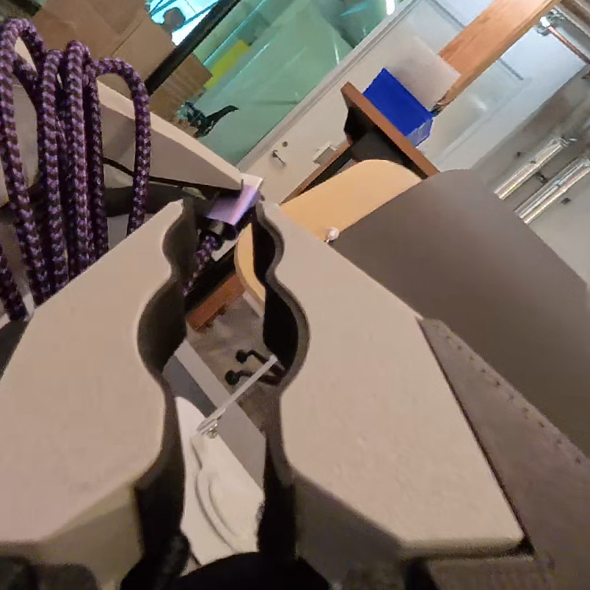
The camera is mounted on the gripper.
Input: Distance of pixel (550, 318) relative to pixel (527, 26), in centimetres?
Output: 262.9 centimetres
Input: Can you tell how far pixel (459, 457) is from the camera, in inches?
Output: 3.0 inches
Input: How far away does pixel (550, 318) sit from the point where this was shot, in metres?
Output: 0.590 metres
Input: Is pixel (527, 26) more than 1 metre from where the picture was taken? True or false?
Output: true
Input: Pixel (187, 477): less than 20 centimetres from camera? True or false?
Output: false
